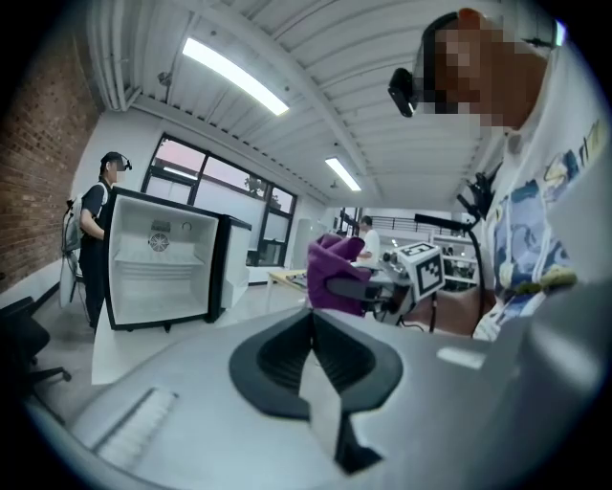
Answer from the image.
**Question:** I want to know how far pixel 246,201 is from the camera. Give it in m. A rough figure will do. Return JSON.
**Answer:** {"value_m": 2.8}

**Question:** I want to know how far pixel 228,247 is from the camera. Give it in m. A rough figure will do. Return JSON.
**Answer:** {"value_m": 0.5}

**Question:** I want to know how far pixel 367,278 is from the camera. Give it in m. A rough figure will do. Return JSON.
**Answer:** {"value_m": 0.2}

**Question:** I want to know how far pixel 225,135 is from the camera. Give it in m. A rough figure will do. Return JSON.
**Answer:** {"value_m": 1.9}

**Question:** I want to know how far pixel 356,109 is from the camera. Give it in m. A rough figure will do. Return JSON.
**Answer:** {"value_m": 1.2}

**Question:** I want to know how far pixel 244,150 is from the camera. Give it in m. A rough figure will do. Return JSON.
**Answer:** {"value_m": 2.2}

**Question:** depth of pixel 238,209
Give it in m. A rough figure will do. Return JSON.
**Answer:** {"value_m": 2.7}

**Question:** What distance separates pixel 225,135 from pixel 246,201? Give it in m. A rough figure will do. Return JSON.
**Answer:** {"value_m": 1.3}

